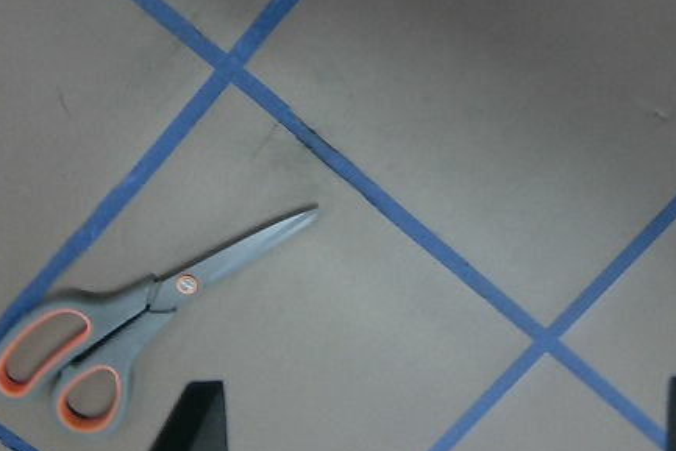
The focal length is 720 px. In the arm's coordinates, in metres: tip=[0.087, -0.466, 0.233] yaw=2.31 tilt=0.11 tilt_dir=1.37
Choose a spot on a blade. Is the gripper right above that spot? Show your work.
Blade: pixel (213, 267)
Going straight down, the gripper lands at: (379, 157)
Offset right in the image ≈ -0.092 m
Offset up in the image ≈ -0.059 m
Image right, in the arm's axes = (cos(yaw), sin(yaw)) = (cos(2.31), sin(2.31)) = (-0.674, 0.739)
Image up, in the arm's axes = (-sin(yaw), cos(yaw)) = (-0.739, -0.674)
Move = offset right * image right + offset up * image up = -0.092 * (-0.674, 0.739) + (-0.059) * (-0.739, -0.674) = (0.106, -0.028) m
New position = tip + move = (0.087, -0.466) + (0.106, -0.028) = (0.193, -0.494) m
Length of the move = sqrt(0.106^2 + (-0.028)^2) = 0.110 m
Lined up (within 0.02 m)? 0.110 >= 0.02, so no
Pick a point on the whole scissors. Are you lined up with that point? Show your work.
Whole scissors: pixel (105, 330)
Going straight down, the gripper lands at: (379, 157)
Offset right in the image ≈ -0.149 m
Offset up in the image ≈ -0.090 m
Image right, in the arm's axes = (cos(yaw), sin(yaw)) = (cos(2.31), sin(2.31)) = (-0.674, 0.739)
Image up, in the arm's axes = (-sin(yaw), cos(yaw)) = (-0.739, -0.674)
Move = offset right * image right + offset up * image up = -0.149 * (-0.674, 0.739) + (-0.090) * (-0.739, -0.674) = (0.167, -0.049) m
New position = tip + move = (0.087, -0.466) + (0.167, -0.049) = (0.254, -0.515) m
Length of the move = sqrt(0.167^2 + (-0.049)^2) = 0.174 m
Lined up (within 0.02 m)? 0.174 >= 0.02, so no
